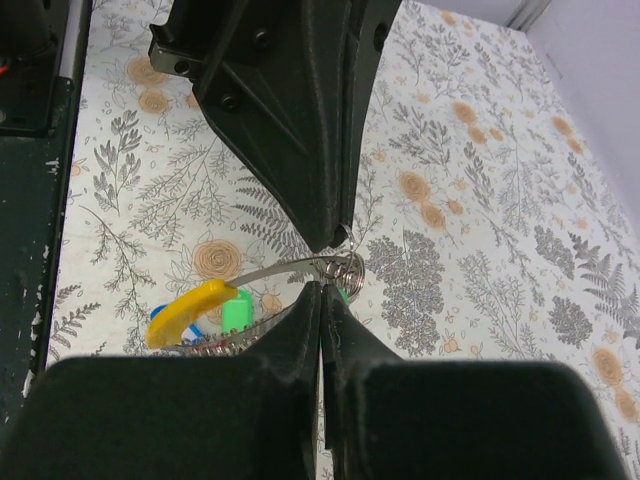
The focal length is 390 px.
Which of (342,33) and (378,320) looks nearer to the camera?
(342,33)

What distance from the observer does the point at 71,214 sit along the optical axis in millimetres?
300

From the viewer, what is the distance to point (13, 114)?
0.31 metres

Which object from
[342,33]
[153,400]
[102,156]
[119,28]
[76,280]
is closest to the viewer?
[153,400]

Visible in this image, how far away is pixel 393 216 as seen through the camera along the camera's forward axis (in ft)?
1.35

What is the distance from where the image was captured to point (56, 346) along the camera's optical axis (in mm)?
258

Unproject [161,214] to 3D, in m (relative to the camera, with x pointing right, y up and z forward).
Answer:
(-0.135, 0.025, 0.325)

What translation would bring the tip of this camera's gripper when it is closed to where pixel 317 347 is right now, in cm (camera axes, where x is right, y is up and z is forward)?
(-0.1, -0.5, -5.9)

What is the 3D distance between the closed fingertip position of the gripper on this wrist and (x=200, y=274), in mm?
192

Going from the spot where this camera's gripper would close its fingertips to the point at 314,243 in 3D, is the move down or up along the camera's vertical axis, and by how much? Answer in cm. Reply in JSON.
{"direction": "up", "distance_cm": 1.9}

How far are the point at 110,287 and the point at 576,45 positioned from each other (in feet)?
2.60

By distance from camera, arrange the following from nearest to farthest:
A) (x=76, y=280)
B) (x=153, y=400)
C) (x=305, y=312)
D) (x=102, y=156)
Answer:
(x=153, y=400)
(x=305, y=312)
(x=76, y=280)
(x=102, y=156)

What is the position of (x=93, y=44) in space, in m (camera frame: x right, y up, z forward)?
(-0.225, 0.196, 0.378)

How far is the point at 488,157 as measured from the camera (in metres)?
0.51

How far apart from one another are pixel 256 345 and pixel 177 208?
0.27m

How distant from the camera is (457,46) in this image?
62.0cm

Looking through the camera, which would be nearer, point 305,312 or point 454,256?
point 305,312

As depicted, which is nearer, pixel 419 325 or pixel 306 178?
pixel 306 178

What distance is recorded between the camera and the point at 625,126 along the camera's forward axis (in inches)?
23.40

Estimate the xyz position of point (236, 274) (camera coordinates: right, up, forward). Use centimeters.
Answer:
(-7.2, -2.5, 32.4)

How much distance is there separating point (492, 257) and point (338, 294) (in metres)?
0.35

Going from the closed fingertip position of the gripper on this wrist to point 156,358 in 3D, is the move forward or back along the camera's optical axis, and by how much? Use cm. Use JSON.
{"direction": "back", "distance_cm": 11.5}

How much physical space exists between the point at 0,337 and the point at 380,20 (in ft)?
0.95

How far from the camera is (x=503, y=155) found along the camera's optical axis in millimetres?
528

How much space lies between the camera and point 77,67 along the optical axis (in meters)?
0.36

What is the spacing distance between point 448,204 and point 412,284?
123mm

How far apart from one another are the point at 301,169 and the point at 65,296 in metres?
0.23
